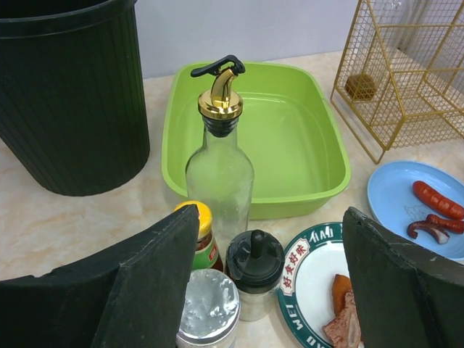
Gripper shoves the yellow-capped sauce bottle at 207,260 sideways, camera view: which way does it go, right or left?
left

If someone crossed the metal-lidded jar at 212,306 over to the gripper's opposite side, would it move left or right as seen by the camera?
right

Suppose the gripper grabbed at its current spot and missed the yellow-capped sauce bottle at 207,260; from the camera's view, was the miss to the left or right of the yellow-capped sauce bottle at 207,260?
right

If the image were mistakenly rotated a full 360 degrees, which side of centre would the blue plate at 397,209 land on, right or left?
right

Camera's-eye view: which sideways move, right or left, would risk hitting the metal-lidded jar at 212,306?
left

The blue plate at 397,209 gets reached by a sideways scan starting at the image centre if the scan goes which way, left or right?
right

